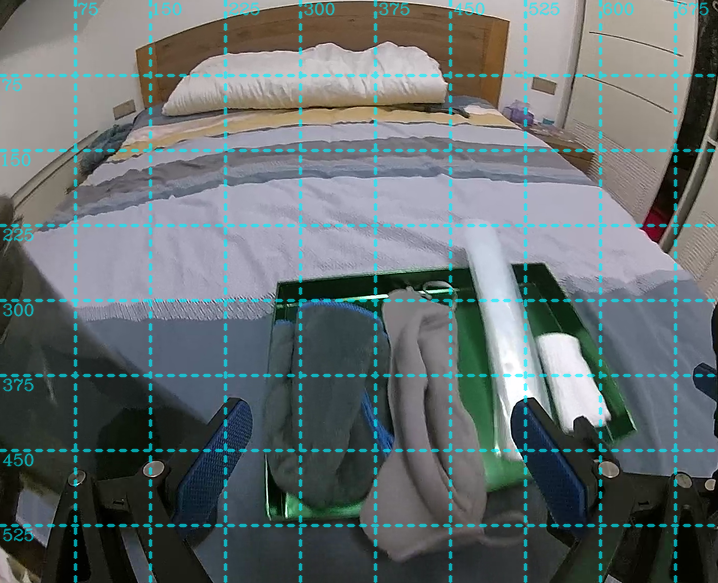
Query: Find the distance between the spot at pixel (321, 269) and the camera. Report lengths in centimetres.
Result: Approximately 37.2 centimeters.
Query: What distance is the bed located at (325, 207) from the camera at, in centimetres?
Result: The camera is 47.9 centimeters from the bed located at (325, 207).
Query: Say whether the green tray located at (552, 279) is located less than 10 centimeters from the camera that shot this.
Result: No
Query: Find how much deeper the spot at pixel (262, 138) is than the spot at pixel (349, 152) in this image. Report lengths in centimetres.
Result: Just about 12.0 centimeters.
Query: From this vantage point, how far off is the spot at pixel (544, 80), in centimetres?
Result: Roughly 126.3 centimeters from the viewpoint.
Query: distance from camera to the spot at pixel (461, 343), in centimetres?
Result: It's roughly 29.1 centimeters from the lens.
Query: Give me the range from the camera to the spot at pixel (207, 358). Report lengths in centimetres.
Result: Its depth is about 27.8 centimeters.
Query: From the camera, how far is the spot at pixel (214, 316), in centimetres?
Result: Depth: 31.6 centimeters.
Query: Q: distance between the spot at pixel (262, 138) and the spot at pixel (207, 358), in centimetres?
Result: Looks like 72.5 centimeters.
